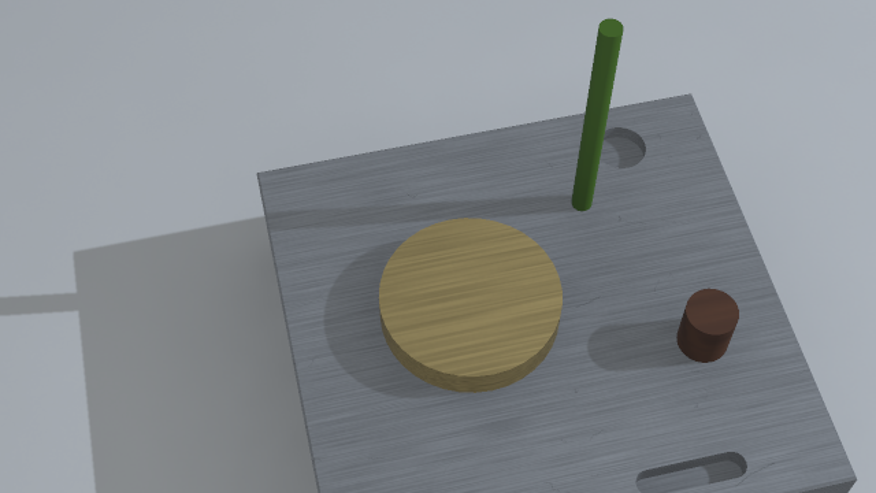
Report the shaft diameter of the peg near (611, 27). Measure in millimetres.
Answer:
5 millimetres
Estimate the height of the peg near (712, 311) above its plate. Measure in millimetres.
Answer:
12 millimetres
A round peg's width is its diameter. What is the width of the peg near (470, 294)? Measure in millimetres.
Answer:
38 millimetres
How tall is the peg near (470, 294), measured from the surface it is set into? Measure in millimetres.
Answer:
7 millimetres
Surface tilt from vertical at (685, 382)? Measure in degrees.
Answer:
90 degrees
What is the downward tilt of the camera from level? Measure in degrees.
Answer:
57 degrees
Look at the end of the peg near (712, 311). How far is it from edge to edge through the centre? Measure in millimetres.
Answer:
11 millimetres
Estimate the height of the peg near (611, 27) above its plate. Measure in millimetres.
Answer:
57 millimetres
